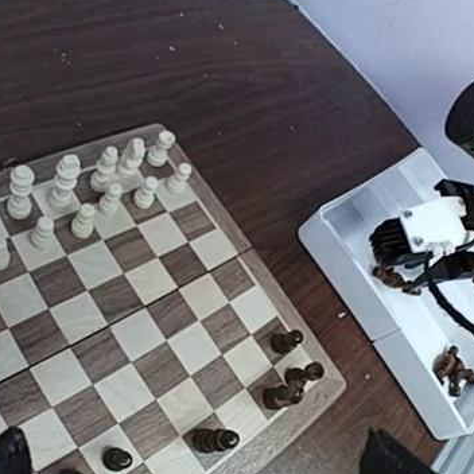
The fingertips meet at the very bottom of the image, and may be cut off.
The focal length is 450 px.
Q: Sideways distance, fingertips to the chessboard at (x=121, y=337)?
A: left 5.0cm
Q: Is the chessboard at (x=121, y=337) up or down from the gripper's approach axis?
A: down
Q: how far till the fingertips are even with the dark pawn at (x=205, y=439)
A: about 12.4cm
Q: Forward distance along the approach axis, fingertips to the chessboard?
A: about 17.5cm
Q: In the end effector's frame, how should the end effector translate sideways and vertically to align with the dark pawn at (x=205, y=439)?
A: right 0.6cm and down 15.0cm
